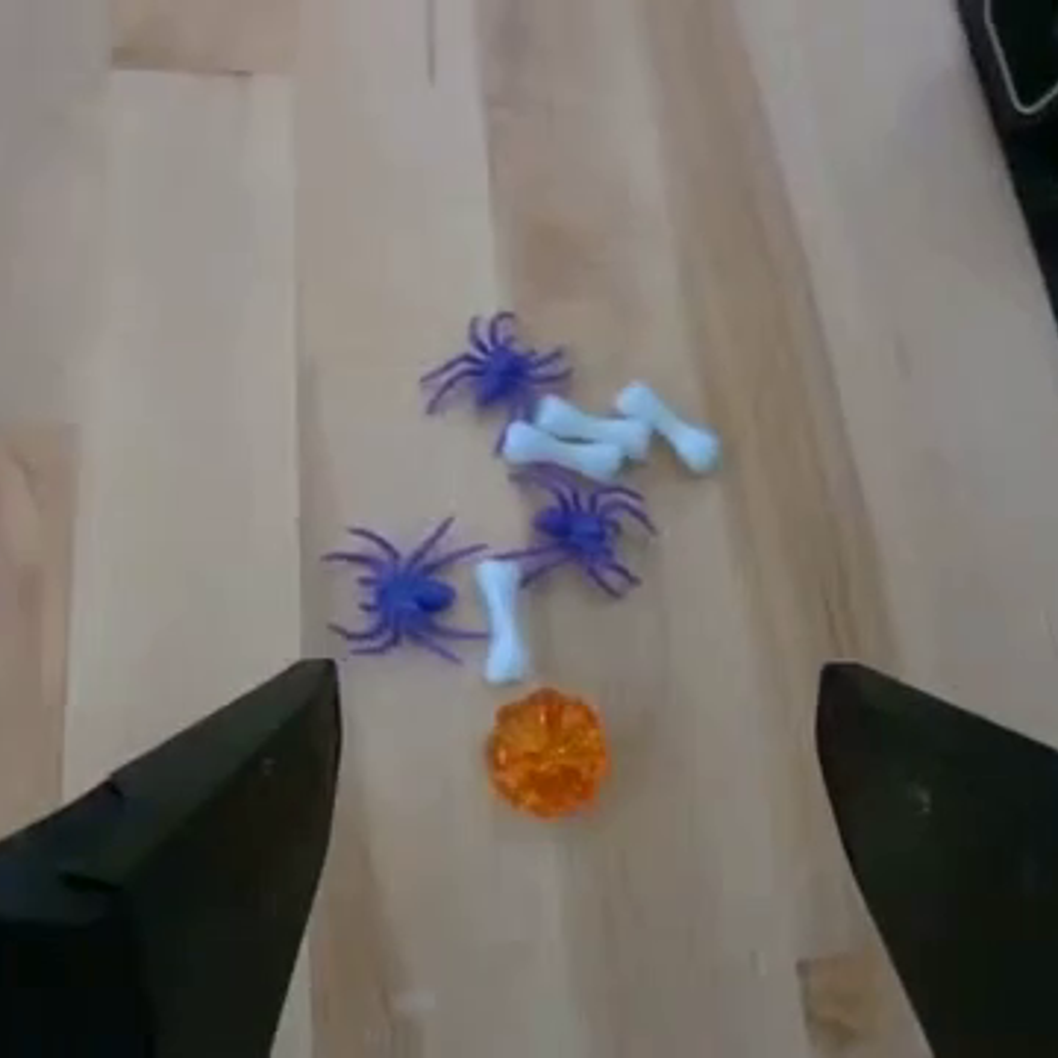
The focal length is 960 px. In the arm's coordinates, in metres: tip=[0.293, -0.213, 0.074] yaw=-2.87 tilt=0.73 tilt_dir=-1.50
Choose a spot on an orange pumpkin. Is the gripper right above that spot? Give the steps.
Orange pumpkin: pixel (548, 753)
Going straight down, the gripper lands at: (479, 782)
Gap right in the image ≈ 0.011 m
Gap up in the image ≈ 0.004 m
Image right, in the arm's axes = (cos(yaw), sin(yaw)) = (cos(-2.87), sin(-2.87)) = (-0.963, -0.268)
Image up, in the arm's axes = (-sin(yaw), cos(yaw)) = (0.268, -0.963)
Move = gap right × image right + gap up × image up = 0.011 × (-0.963, -0.268) + 0.004 × (0.268, -0.963) = (-0.010, -0.007) m
New position = tip + move = (0.293, -0.213) + (-0.010, -0.007) = (0.283, -0.220) m
Distance to move = √((-0.010)² + (-0.007)²) = 0.012 m
Lined up (within 0.02 m)? 0.012 < 0.02, so yes
